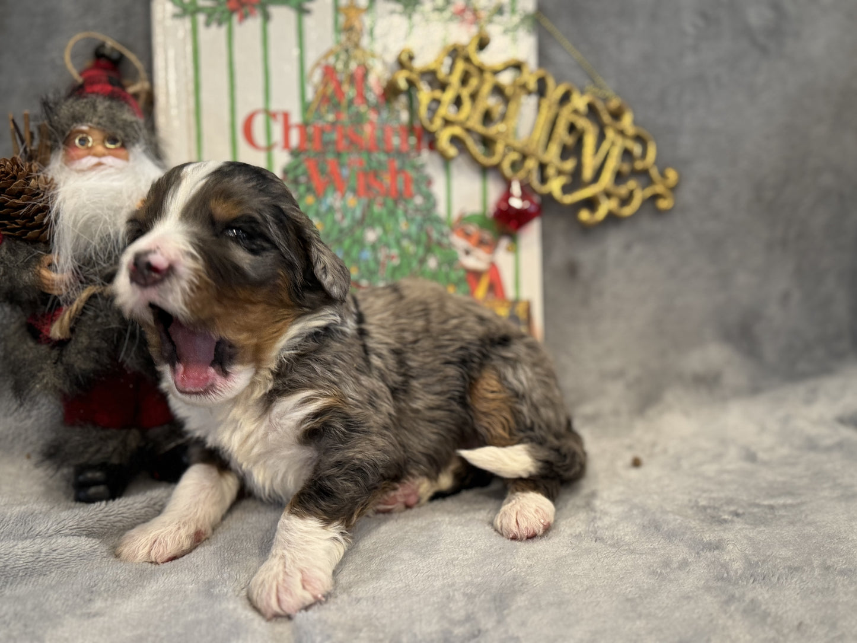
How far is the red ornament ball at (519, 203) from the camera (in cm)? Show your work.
Edge pixels: (499, 228), (537, 194)
Actual size ≈ 2.8 cm
Size in the image = √((537 - 499)² + (228 - 194)²) = 51 px
Focal length ≈ 700 px
Depth = focal length · actual size / size in the image = 700 · 2.8 / 51 = 38.4 cm
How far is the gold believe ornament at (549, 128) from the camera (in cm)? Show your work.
Edge pixels: (397, 58), (672, 191)
Actual size ≈ 17.5 cm
Size in the image = √((672 - 397)² + (191 - 58)²) = 305 px
Depth = focal length · actual size / size in the image = 700 · 17.5 / 305 = 40.2 cm
